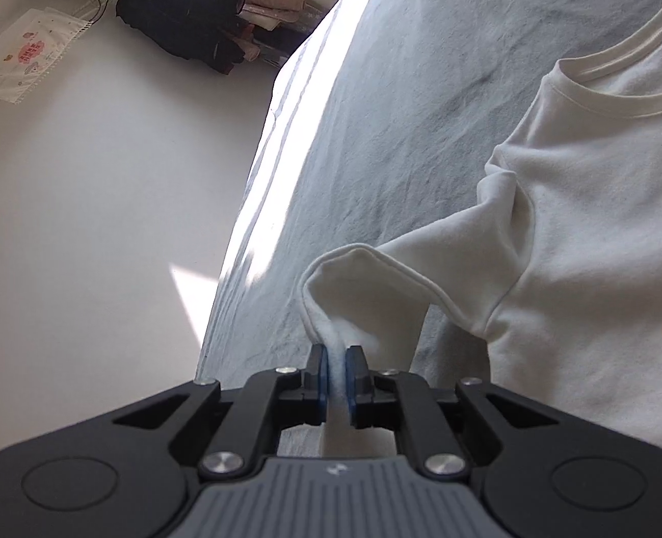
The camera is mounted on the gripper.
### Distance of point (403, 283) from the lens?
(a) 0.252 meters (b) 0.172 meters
b

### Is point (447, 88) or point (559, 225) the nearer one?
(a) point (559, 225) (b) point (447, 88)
a

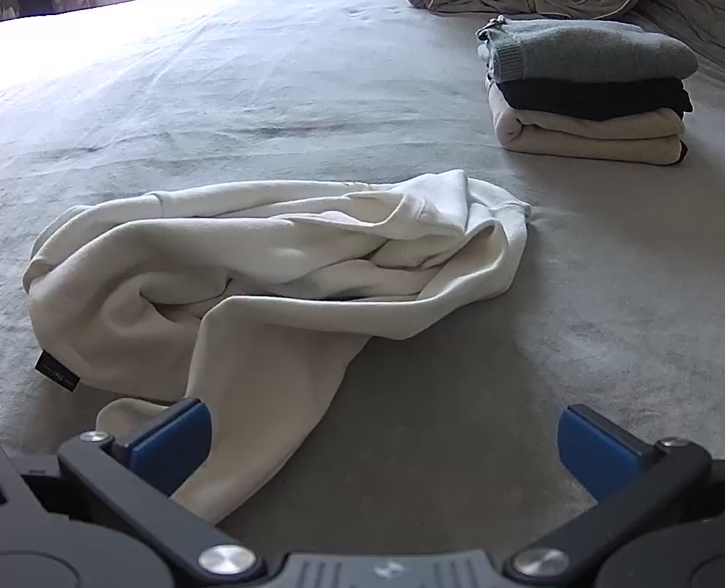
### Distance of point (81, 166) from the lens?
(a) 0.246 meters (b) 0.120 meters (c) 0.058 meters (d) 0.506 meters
d

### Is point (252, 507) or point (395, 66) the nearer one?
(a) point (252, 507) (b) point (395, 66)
a

